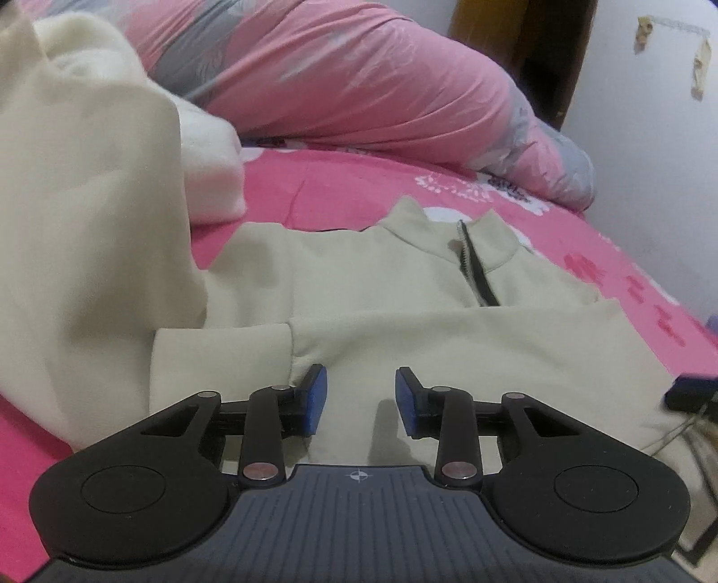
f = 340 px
**Question:** How much is the distance from the cream zip-neck sweatshirt near (449, 341) to the cuff near (220, 358)?
**Answer:** 13.2cm

**Question:** How much is the distance from the point at (517, 132) to the point at (140, 67)?
**Answer:** 74.8cm

**Question:** How much is the distance from the point at (348, 34) to the point at (592, 328)?
**Answer:** 51.3cm

**Question:** How much is the distance from the point at (424, 34) to the point at (483, 428)?
**Answer:** 62.9cm

**Question:** Work out how far the cream zip-neck sweatshirt near (449, 341) is from the camera's viewpoint.
**Answer:** 19.7cm

**Question:** whether the point at (140, 67) is farther from the viewer than the cuff near (220, 358)
Return a boolean.
**Answer:** true

